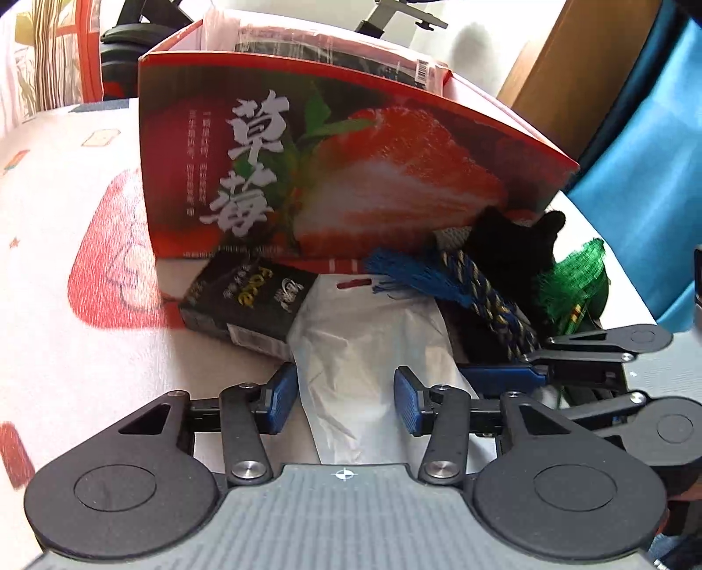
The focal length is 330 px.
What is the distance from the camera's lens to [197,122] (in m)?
0.127

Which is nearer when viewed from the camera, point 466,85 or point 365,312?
point 365,312

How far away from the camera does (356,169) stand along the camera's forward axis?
0.173 m

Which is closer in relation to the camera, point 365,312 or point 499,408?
point 499,408

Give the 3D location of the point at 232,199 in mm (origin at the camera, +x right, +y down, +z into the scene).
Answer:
(-62, -53, 168)

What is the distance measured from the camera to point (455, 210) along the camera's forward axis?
0.218m

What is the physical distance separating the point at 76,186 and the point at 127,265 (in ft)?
0.414

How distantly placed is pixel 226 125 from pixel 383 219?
11.6cm

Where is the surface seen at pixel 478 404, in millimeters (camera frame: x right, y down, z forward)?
(44, 36, 97)

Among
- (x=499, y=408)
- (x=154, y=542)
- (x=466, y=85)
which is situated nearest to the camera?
(x=154, y=542)

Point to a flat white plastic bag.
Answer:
(373, 351)

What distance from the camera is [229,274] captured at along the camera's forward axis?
0.557ft

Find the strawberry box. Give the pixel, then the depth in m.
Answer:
(334,176), 0.174 m

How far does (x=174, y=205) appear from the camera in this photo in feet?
0.525

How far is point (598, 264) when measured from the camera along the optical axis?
23.5cm

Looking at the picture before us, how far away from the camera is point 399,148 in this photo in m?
0.167

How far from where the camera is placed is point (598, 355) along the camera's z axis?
5.52 inches

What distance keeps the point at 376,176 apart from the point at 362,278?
7.0cm

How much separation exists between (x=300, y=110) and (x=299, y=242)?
0.298ft
